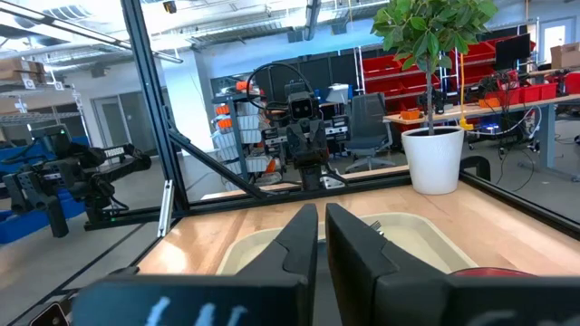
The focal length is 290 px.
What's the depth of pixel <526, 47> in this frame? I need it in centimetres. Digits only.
347
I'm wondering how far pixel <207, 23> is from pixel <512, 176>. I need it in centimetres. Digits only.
478
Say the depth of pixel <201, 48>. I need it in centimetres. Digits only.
512
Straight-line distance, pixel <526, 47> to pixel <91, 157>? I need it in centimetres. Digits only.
453
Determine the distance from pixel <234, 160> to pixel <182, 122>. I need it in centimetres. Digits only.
268
